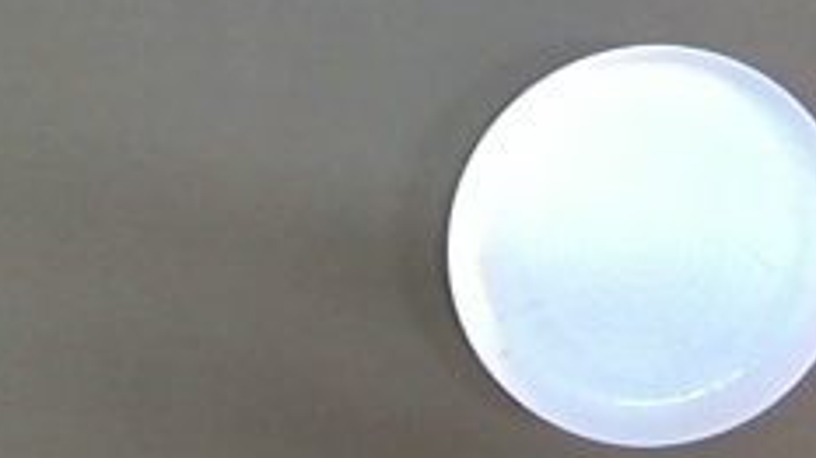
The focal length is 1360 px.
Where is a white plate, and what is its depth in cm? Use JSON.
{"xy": [653, 242], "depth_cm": 62.2}
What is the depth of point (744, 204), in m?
0.62
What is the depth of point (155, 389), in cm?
63.6
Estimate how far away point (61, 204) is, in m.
0.62
